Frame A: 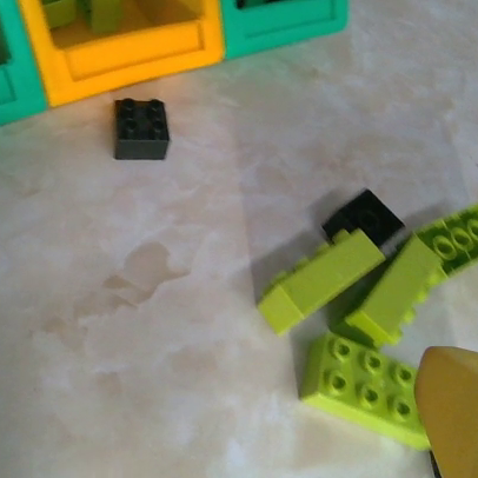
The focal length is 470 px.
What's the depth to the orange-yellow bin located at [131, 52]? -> 27.2 centimetres
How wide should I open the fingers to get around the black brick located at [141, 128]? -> 3.1 centimetres
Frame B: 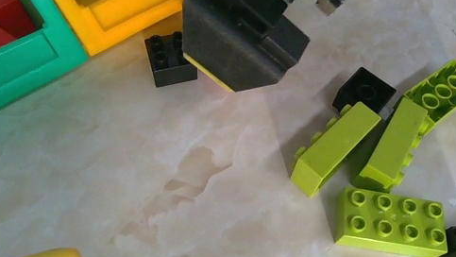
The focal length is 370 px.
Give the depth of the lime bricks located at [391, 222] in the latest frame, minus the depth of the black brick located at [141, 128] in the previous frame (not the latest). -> -5.1 centimetres
